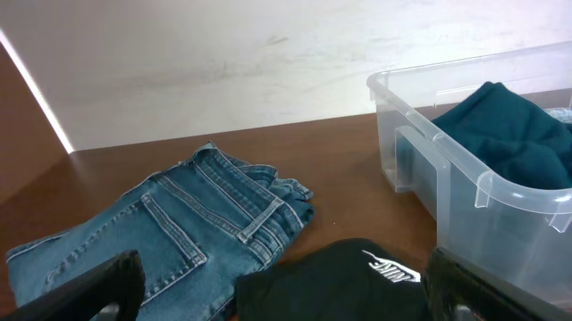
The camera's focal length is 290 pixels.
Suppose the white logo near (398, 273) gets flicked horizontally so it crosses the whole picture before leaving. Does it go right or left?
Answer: left
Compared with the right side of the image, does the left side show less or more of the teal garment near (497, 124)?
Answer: less
